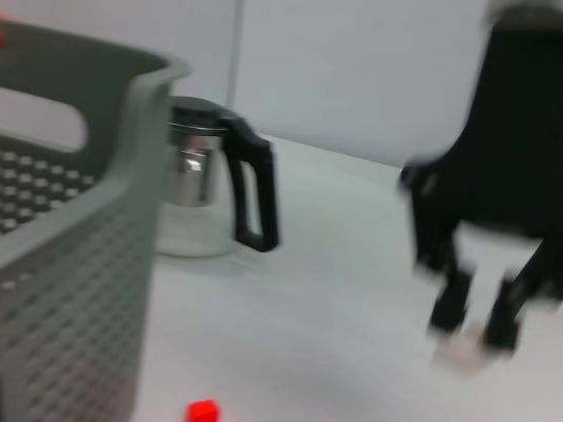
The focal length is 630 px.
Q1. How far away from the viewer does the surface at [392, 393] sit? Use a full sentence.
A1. In this image, the depth of the surface at [392, 393] is roughly 41.2 cm.

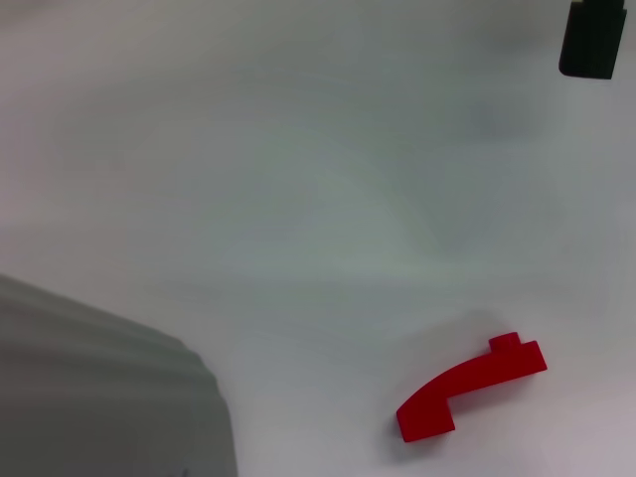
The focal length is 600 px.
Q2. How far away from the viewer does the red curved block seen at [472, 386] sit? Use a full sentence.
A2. In this image, the depth of the red curved block seen at [472, 386] is roughly 18.4 cm.

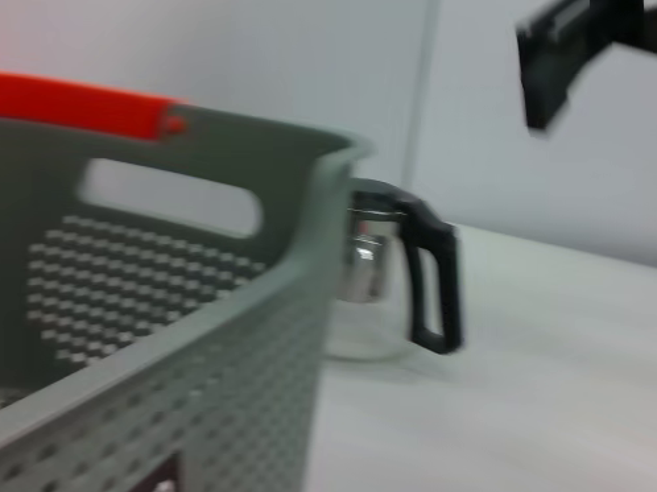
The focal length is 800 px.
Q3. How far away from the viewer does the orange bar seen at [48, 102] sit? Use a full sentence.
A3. In this image, the depth of the orange bar seen at [48, 102] is roughly 43.6 cm.

